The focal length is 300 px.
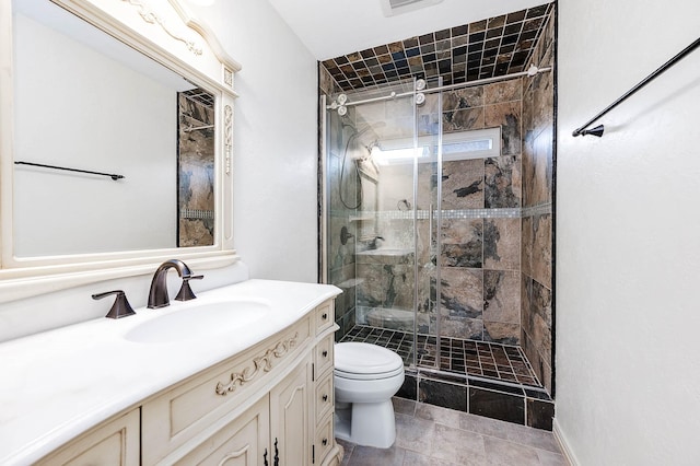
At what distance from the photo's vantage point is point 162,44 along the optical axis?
42.4 inches

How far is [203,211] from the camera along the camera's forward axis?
1284mm

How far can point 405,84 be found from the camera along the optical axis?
2152 millimetres

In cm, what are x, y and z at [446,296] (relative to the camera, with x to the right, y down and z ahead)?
(88, 58, 270)

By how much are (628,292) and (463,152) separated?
1.91 meters

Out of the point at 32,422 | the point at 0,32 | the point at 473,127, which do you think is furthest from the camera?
the point at 473,127

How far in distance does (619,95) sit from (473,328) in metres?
2.06

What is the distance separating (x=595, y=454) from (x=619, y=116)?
50.5 inches

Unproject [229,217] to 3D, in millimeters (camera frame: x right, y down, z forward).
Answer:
(-569, -75, 1394)

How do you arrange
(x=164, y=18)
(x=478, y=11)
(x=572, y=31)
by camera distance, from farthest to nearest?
(x=478, y=11), (x=572, y=31), (x=164, y=18)

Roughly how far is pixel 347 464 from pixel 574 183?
5.63 feet

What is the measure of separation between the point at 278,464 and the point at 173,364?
544 mm

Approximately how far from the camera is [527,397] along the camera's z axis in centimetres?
168

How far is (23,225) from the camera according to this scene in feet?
2.49

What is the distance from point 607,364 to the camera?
108 centimetres

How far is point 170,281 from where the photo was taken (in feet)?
3.59

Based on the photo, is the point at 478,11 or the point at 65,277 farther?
the point at 478,11

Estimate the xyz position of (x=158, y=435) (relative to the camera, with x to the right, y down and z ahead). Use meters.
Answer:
(-0.35, 0.37, 0.54)

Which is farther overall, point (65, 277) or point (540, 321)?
point (540, 321)

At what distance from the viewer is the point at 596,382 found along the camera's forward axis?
1161mm

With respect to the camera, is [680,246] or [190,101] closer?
[680,246]

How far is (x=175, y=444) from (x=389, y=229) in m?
1.93

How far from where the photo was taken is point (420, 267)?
2.22m
